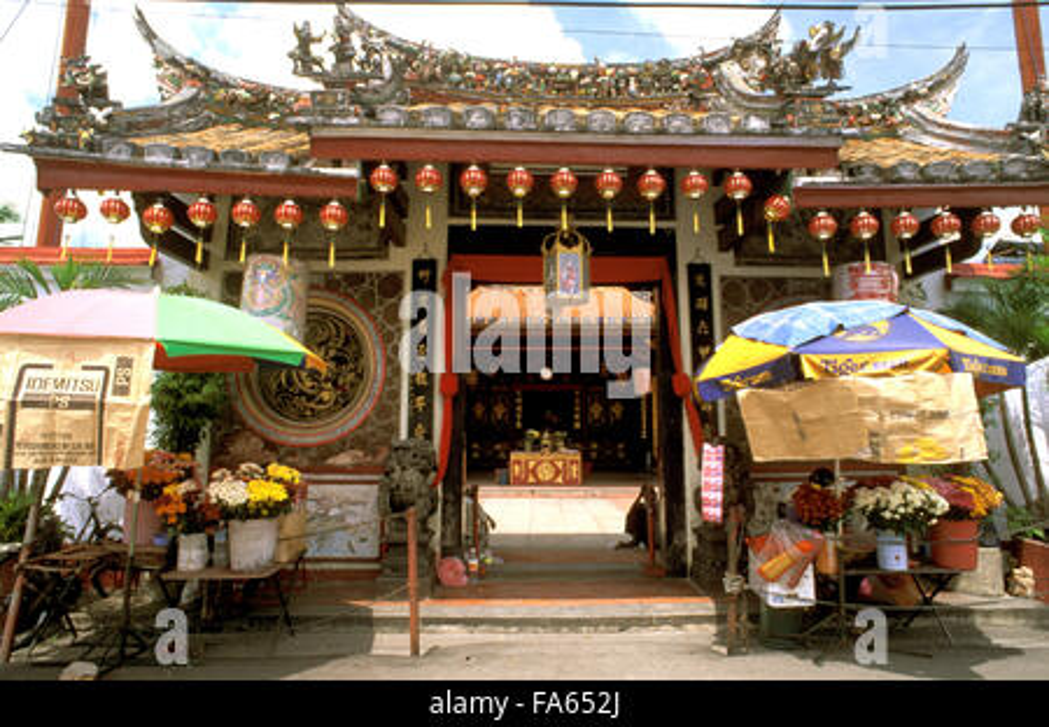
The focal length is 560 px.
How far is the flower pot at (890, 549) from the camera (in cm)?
489.3
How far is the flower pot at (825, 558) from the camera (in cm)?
487.9
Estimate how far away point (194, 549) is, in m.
4.676
